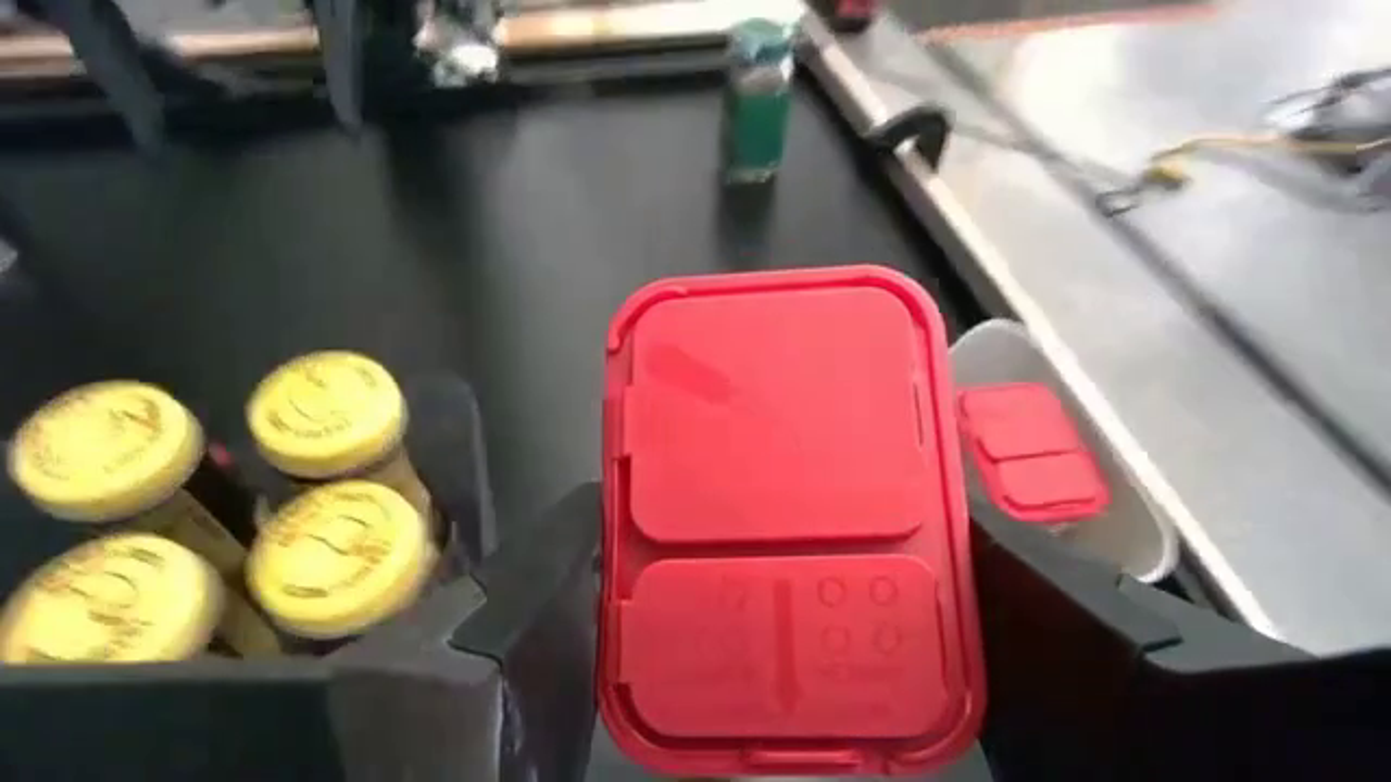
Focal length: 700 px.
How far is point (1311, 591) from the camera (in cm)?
110.9
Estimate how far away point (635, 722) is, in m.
0.082
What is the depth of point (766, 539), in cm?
8.5
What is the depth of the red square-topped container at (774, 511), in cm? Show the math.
True span ≈ 4.6 cm
Edges: (603, 523), (968, 519)
Span in pixels = √((968 - 603)² + (523 - 519)²) = 365 px
Distance from the camera = focal length · true span / span in pixels = 700 · 4.6 / 365 = 8.8 cm
